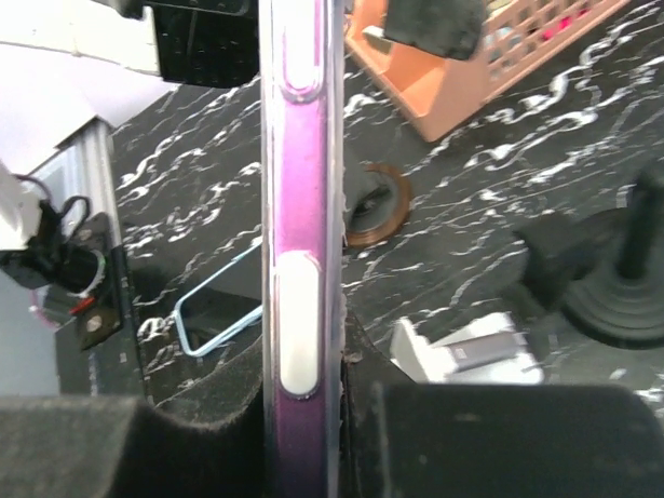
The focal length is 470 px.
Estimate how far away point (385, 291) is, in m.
0.44
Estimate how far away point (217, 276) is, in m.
0.53
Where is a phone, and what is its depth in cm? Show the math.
Position in the image: (299, 216)
Edge pixels: (262, 259), (341, 258)
Size in pixels = sqrt((341 - 262)^2 + (259 - 258)^2) = 79 px
True size: about 1.2 cm
Depth = focal length * true size / size in pixels = 470 * 1.2 / 79 = 7.1 cm
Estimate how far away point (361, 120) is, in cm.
53.9
